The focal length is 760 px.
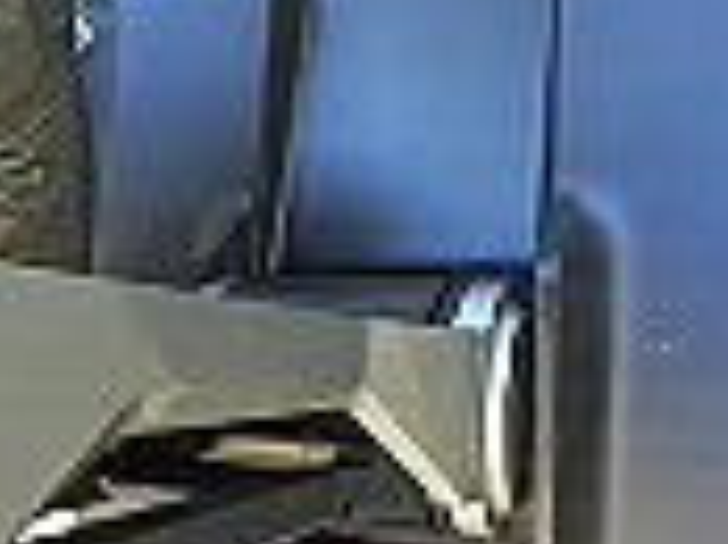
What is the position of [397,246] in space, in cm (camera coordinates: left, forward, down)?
(-2.1, 46.7, -1.5)

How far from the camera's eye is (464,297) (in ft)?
1.157

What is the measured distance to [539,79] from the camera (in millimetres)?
429

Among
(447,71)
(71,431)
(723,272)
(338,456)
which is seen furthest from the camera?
(447,71)

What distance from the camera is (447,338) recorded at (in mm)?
304

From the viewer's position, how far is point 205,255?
50.8cm

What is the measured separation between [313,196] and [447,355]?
22.4cm

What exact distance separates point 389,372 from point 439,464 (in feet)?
0.171

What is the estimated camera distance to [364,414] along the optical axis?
0.258m

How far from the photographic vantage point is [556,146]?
404 mm

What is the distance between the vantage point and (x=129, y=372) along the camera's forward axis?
6.68 inches

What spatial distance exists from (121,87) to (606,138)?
0.343 m

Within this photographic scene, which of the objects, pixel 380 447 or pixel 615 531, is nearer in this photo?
pixel 380 447

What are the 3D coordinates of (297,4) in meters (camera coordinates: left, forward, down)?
(0.045, 0.516, -0.180)

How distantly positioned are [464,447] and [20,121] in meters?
0.212

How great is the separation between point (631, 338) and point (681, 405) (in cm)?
4.0

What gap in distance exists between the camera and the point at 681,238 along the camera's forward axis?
36.9cm

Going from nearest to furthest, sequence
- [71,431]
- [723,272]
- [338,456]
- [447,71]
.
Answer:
[71,431], [338,456], [723,272], [447,71]

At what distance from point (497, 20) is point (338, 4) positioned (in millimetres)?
115

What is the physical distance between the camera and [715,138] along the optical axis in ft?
1.216

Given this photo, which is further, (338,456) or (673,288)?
(673,288)

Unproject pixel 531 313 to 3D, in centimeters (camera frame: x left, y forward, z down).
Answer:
(-8.1, 36.1, 2.0)

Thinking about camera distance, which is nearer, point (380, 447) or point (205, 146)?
point (380, 447)
